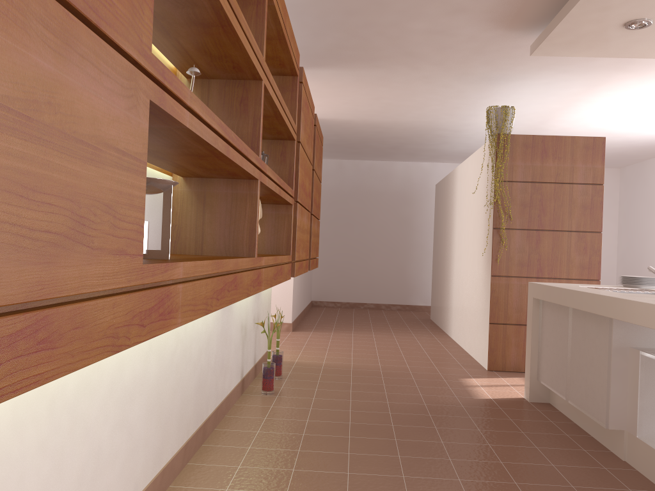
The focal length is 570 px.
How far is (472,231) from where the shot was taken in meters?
5.63

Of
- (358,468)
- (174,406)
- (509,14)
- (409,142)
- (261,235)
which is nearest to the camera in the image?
(174,406)

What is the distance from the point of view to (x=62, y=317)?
0.66 m

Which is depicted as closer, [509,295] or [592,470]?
[592,470]

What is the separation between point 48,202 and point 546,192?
4.68m

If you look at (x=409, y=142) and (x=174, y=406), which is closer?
(x=174, y=406)

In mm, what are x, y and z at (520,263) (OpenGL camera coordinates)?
(1625, -153, -4763)

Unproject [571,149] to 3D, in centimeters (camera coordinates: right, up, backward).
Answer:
(204, 80, -475)

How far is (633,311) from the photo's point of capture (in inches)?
95.5

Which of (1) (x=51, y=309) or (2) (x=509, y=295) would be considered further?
(2) (x=509, y=295)

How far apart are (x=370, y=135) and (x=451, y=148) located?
136 cm

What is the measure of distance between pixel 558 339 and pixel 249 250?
2.29 metres

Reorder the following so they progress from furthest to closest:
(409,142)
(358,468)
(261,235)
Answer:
1. (409,142)
2. (261,235)
3. (358,468)

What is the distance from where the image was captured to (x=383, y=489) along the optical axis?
2.30 meters

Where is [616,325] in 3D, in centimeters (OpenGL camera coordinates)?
(140, -39, -275)

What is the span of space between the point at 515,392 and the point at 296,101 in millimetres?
2569

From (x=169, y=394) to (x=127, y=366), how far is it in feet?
1.57

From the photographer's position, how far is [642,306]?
7.71 ft

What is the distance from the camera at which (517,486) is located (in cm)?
239

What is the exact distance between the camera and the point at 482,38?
400 cm

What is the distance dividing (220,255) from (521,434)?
2084 mm

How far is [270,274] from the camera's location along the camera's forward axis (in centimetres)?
228

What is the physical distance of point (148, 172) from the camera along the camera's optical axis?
5.65ft
